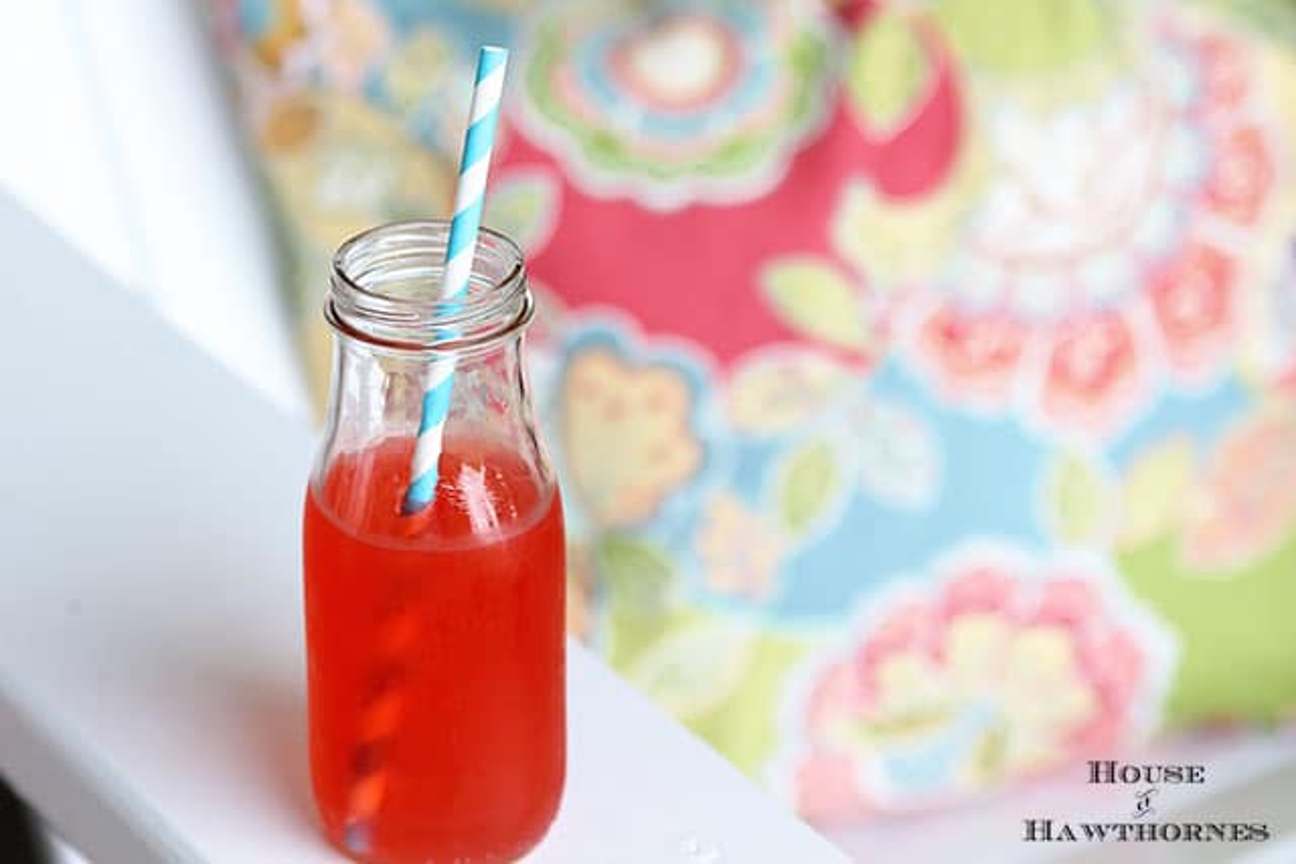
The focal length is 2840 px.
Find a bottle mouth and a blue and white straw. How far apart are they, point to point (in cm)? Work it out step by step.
Bottle mouth: pixel (418, 296), depth: about 68.9 cm
Blue and white straw: pixel (456, 266), depth: about 65.5 cm
Difference across the image: about 1.3 cm
Depth difference = 68.9 - 65.5 = 3.4 cm
Total distance = sqrt(difference across the image^2 + depth difference^2) = sqrt(1.3^2 + 3.4^2) = 3.6 cm
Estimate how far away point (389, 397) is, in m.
0.684
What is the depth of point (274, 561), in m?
0.765
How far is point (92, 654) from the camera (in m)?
0.736
